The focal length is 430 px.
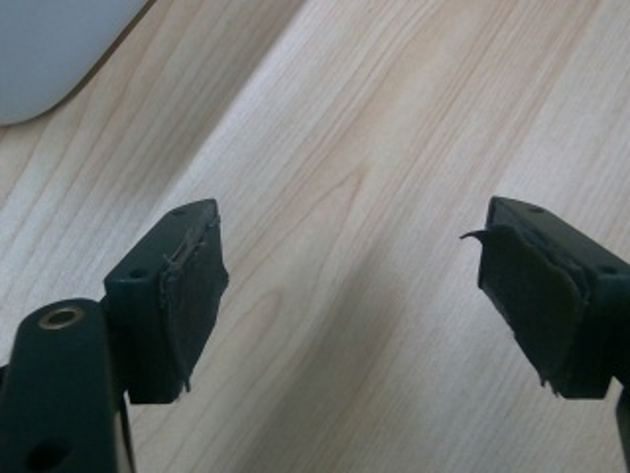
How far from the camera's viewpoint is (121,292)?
70 mm

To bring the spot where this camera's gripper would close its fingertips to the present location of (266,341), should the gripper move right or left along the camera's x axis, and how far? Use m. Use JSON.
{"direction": "left", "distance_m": 0.027}

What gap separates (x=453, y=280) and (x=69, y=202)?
0.419 feet

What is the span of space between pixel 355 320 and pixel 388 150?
0.058 m

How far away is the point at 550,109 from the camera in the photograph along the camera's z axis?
0.152 metres

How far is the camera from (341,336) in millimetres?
135

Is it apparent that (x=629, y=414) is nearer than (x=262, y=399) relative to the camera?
Yes

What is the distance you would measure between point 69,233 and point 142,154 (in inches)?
1.34

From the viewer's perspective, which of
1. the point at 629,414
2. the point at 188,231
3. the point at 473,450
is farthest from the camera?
the point at 473,450

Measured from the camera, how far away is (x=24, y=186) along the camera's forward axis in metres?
0.140

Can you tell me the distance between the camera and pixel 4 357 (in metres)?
0.130

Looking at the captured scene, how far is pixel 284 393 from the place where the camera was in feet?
0.432

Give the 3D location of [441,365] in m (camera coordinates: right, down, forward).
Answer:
(0.040, 0.041, 0.135)

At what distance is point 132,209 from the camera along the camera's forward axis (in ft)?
0.459

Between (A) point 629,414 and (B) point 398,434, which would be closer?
(A) point 629,414

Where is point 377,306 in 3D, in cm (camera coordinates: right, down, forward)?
(2.0, 2.3, 13.7)

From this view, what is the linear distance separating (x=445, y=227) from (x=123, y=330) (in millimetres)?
106

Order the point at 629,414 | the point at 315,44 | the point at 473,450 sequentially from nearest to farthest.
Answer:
the point at 629,414, the point at 473,450, the point at 315,44

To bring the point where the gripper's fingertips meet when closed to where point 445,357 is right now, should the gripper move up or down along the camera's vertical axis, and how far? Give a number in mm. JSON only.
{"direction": "down", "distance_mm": 31}

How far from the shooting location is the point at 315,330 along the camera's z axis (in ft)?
0.444

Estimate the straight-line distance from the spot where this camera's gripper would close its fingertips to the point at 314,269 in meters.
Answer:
0.028

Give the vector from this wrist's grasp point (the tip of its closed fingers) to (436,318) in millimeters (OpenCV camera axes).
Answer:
(27, 19, 24)

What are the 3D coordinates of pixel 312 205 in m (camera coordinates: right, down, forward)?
(-0.001, -0.010, 0.142)

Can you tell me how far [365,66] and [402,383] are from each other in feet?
0.357

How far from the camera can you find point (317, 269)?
5.46 inches

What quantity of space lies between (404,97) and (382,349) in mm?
87
